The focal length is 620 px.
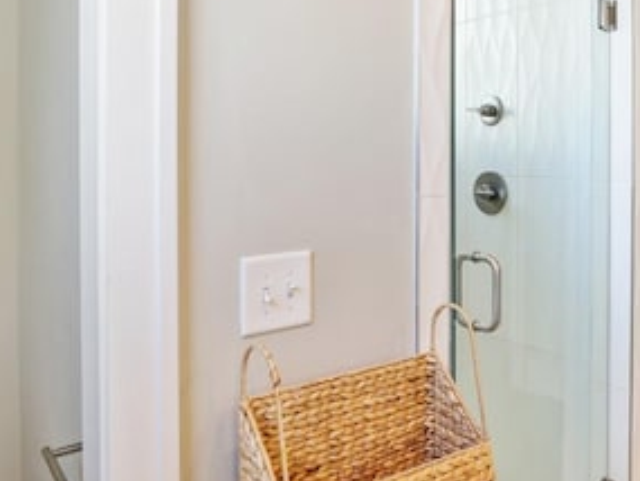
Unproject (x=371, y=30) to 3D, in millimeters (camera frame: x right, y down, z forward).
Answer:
(102, -408, 1171)

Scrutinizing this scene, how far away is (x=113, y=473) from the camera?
104 cm

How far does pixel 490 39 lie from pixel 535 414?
115 centimetres

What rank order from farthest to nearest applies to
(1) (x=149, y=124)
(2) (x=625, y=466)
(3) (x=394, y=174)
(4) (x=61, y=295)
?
(2) (x=625, y=466), (4) (x=61, y=295), (3) (x=394, y=174), (1) (x=149, y=124)

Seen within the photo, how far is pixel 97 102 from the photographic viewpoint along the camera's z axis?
974mm

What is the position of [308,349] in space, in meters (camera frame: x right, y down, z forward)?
(-0.01, 0.19, 1.20)

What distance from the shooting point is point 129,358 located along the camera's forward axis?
40.2 inches

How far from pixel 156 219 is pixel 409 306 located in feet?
1.79

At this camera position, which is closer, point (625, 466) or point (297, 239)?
point (297, 239)

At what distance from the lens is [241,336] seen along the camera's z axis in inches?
44.4

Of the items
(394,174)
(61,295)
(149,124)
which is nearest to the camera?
(149,124)

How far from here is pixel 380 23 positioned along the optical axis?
118 cm

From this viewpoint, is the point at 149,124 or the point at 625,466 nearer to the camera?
the point at 149,124

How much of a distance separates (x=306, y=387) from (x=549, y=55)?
3.94 ft

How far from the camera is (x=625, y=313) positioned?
1.76 m

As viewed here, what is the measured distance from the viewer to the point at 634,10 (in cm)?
164

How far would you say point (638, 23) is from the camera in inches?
65.0

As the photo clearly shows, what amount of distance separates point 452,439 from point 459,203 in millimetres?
605

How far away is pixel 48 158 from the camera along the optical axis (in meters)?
1.64

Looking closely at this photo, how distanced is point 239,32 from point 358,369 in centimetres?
66

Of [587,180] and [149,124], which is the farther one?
[587,180]

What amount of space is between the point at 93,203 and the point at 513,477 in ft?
4.77

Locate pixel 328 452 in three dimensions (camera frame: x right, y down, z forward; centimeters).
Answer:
(3, 37, 120)
